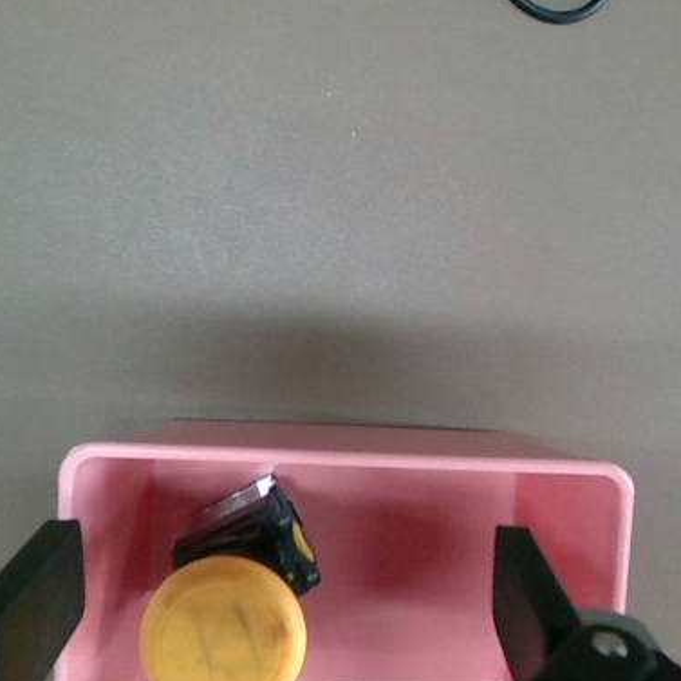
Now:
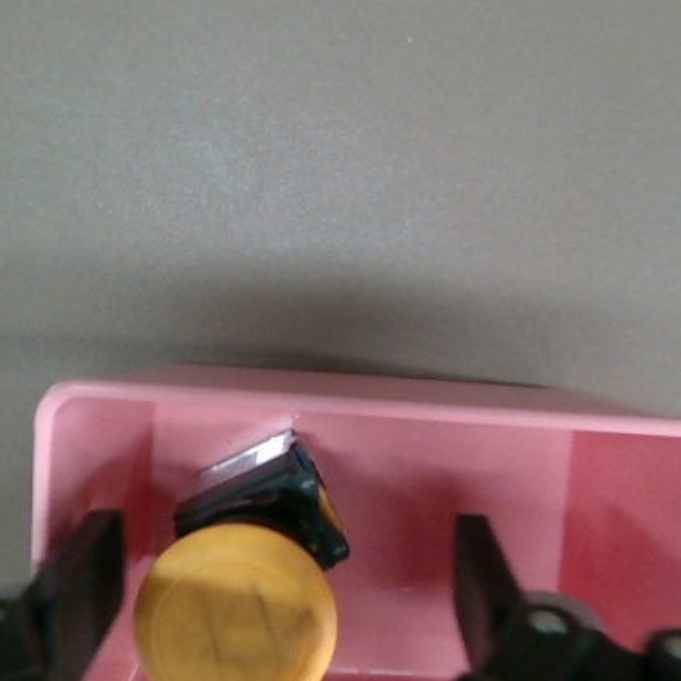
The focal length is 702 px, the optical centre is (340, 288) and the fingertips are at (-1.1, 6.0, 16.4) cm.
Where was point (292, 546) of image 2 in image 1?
[269, 574]
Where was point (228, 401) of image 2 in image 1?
[217, 456]
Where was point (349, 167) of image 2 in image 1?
[307, 244]
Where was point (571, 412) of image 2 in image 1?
[503, 456]
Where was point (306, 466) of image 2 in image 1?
[283, 507]
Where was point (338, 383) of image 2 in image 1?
[311, 437]
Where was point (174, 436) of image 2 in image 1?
[171, 484]
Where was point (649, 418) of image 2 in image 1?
[563, 458]
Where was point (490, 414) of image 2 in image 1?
[438, 460]
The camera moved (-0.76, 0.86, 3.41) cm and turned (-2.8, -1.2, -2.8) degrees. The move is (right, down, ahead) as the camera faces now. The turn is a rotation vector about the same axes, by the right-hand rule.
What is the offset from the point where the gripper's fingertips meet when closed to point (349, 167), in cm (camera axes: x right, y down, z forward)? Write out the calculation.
Match in image 1: (307, 244)
Lens distortion: small
With the camera's turn undone = (307, 244) rotated by (2.8, 1.2, 2.8) degrees = (325, 208)
Parallax in y = 208 - 167 = 41 px
Pixels from centre = 208 - 288 = -80 px
Depth = (focal length * move down - pixels from centre * move ahead) / parallax = (702 * 0.86 - (-80) * 3.41) / 41 = (603.72 - (-272.8)) / 41 = 876.52 / 41 = 21.4 cm
Right of the camera = (x - centre x) * depth / focal length = (349 - 340) * 21.4 / 702 = 0.3 cm
Down from the camera = (y - centre y) * depth / focal length = (167 - 288) * 21.4 / 702 = -3.7 cm
Offset = (right, down, depth) - fingertips = (0.3, -3.7, 21.4) - (-1.1, 6.0, 16.4) = (1.4, -9.7, 5.0) cm
Between the fingers? no
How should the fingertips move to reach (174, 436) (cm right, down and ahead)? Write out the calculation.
Match in image 1: (171, 484)
Lens distortion: small
With the camera's turn undone = (171, 484) rotated by (2.8, 1.2, 2.8) degrees = (180, 439)
Parallax in x = 180 - 174 = 6 px, too small to triangulate
Depth by eye ≈ 20.5 cm
Right of the camera = (x - centre x) * depth / focal length = (174 - 340) * 20.5 / 702 = -4.8 cm
Down from the camera = (y - centre y) * depth / focal length = (436 - 288) * 20.5 / 702 = 4.3 cm
Offset = (right, down, depth) - fingertips = (-4.8, 4.3, 20.5) - (-1.1, 6.0, 16.4) = (-3.7, -1.7, 4.1) cm
Between the fingers? no
